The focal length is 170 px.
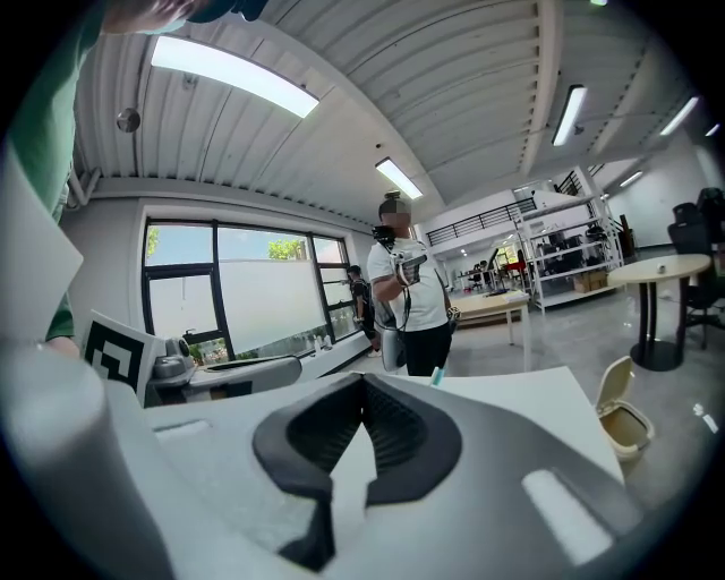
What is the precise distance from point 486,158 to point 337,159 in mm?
2535

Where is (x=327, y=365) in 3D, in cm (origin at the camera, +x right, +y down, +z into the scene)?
(-58.2, 121.7, 256.7)

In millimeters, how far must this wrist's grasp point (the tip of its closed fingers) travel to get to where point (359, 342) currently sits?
3298

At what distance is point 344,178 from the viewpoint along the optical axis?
2.299 metres

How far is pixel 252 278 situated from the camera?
218.7 cm

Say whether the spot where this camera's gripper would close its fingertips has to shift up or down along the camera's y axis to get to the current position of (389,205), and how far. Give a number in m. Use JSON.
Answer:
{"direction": "up", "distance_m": 0.533}

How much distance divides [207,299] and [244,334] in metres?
0.643

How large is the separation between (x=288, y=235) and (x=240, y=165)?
1436 mm

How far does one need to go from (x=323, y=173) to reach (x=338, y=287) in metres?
2.138

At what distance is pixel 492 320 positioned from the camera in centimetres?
284.5

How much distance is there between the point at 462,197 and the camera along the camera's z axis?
3312 millimetres

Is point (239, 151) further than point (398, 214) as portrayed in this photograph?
Yes

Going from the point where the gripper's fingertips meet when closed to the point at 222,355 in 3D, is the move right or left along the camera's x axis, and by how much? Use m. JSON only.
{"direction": "left", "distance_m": 1.729}

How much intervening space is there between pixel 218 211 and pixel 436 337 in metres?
2.719

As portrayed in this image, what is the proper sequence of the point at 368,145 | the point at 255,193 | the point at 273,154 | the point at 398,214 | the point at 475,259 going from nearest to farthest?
the point at 398,214
the point at 273,154
the point at 368,145
the point at 255,193
the point at 475,259

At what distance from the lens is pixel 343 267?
377.5 cm

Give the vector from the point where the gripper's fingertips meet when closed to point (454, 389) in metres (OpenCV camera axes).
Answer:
(0.281, 0.250, 0.333)

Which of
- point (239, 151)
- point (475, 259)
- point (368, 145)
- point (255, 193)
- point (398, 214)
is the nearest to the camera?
point (398, 214)

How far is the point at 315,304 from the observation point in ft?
9.873

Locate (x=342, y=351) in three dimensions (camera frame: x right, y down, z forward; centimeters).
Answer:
(-38.0, 109.6, 287.9)

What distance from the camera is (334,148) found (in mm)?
1689

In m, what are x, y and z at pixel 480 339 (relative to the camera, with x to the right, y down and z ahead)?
(1.864, 0.802, 2.371)

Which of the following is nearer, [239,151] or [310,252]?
[239,151]

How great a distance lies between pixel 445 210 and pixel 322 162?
3046 millimetres

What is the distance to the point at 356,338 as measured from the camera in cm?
324.8

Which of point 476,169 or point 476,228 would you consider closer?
point 476,169

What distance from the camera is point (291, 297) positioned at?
2654 millimetres
